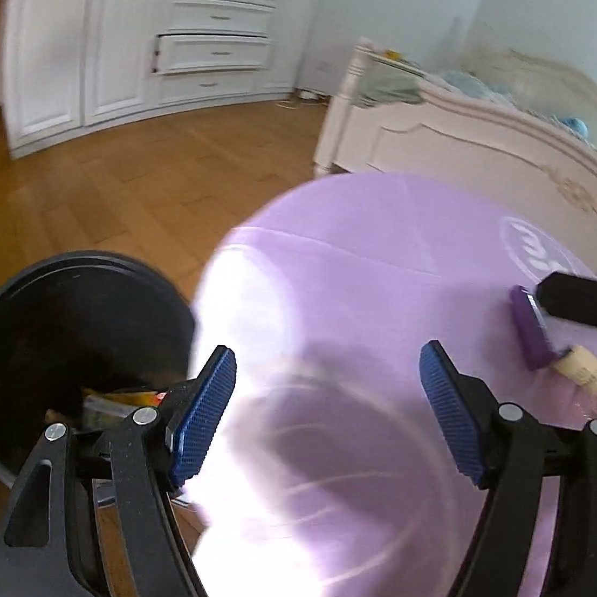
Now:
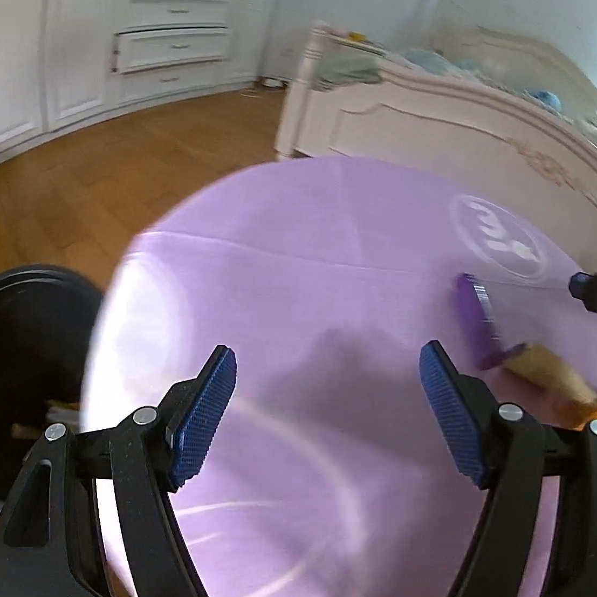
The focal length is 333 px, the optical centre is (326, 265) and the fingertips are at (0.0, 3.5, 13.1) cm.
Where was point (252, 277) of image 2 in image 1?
[346, 276]
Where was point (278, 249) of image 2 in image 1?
[364, 253]
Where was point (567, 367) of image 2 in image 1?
out of view
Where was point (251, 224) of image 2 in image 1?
[338, 227]
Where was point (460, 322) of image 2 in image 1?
[514, 327]
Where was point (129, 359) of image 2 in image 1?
[244, 344]
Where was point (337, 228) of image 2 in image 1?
[408, 238]
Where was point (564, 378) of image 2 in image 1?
out of view
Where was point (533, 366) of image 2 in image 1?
[577, 368]
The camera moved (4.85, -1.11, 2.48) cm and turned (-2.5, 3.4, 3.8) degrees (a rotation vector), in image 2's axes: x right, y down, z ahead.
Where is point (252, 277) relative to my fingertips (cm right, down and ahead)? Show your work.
In image 1: (346, 276)
Lens distortion: small
Corrected for the turn = (346, 276) rotated by (2.5, -3.4, -3.8) degrees = (326, 261)
Parallax in x = 326 - 252 = 74 px
Pixels from centre = 326 - 326 = 0 px
Depth = (focal length * move right - pixels from centre * move ahead) / parallax = (333 * 4.85 - 0 * 2.48) / 74 = (1615.05 - 0) / 74 = 1615.05 / 74 = 21.8 cm
Right of the camera = (x - centre x) * depth / focal length = (252 - 326) * 21.8 / 333 = -4.8 cm
Down from the camera = (y - centre y) * depth / focal length = (277 - 265) * 21.8 / 333 = 0.8 cm
Offset = (right, down, depth) - fingertips = (-4.8, 0.8, 21.8) - (0.0, 3.5, 13.1) = (-4.8, -2.7, 8.7) cm
Between the fingers? no
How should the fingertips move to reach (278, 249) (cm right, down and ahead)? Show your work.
In image 1: (364, 253)
Lens distortion: small
Corrected for the turn = (364, 253) rotated by (2.5, -3.4, -3.8) degrees = (343, 237)
Parallax in x = 343 - 278 = 65 px
Pixels from centre = 343 - 326 = 17 px
Depth = (focal length * move right - pixels from centre * move ahead) / parallax = (333 * 4.85 - 17 * 2.48) / 65 = (1615.05 - 42.16) / 65 = 1572.89 / 65 = 24.2 cm
Right of the camera = (x - centre x) * depth / focal length = (278 - 326) * 24.2 / 333 = -3.5 cm
Down from the camera = (y - centre y) * depth / focal length = (249 - 265) * 24.2 / 333 = -1.2 cm
Offset = (right, down, depth) - fingertips = (-3.5, -1.2, 24.2) - (0.0, 3.5, 13.1) = (-3.5, -4.7, 11.1) cm
Between the fingers? no
